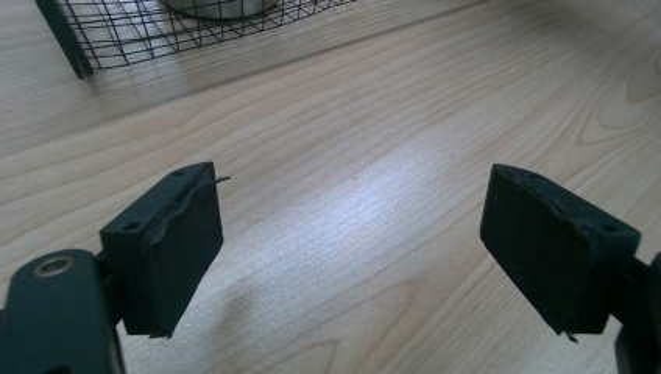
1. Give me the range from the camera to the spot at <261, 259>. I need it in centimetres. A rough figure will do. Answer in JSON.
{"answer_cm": 13}
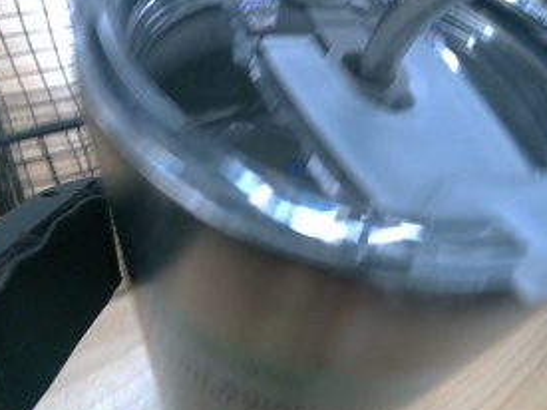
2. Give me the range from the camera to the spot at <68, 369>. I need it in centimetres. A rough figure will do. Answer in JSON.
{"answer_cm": 18}
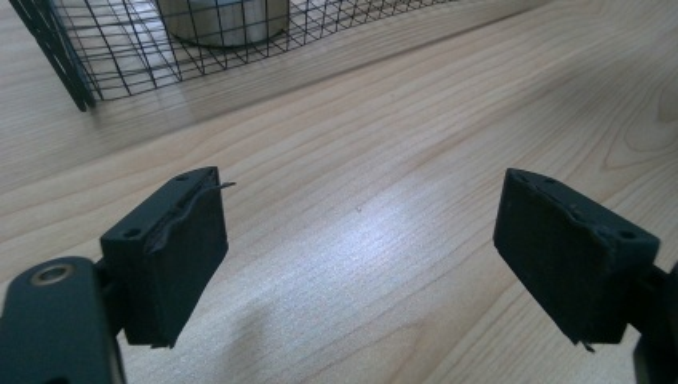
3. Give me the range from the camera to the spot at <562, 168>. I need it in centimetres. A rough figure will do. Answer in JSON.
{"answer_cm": 18}
